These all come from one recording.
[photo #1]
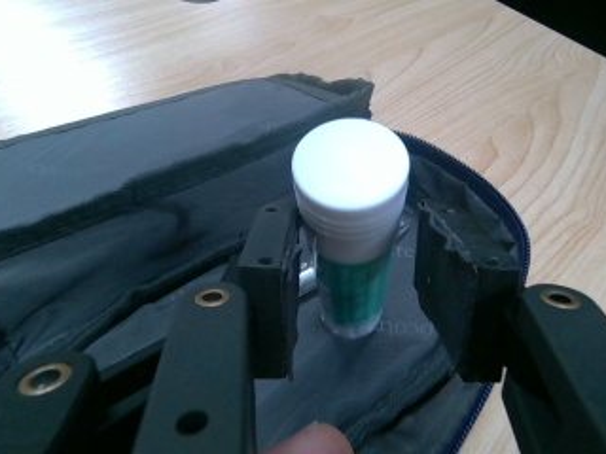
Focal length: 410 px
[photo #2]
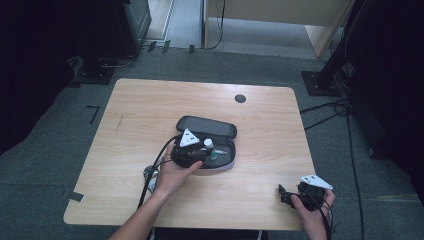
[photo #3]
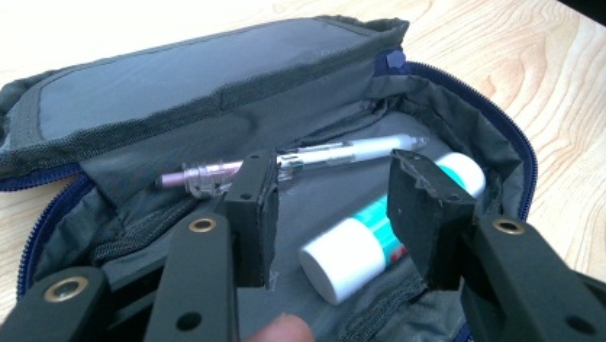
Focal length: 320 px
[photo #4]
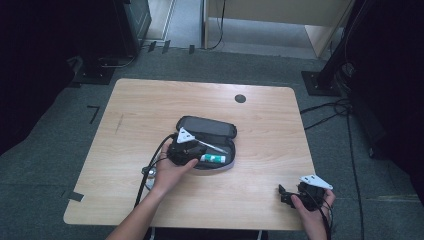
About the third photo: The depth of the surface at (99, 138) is 4.7 in.
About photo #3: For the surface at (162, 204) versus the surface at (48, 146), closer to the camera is the surface at (48, 146).
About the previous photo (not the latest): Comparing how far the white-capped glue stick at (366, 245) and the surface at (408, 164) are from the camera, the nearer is the surface at (408, 164).
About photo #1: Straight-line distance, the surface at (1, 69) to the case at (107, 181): 6.7 in.
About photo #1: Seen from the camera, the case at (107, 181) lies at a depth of 5.9 in.
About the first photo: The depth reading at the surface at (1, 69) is 9.9 in.
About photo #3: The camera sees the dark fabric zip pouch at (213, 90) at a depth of 5.3 in.
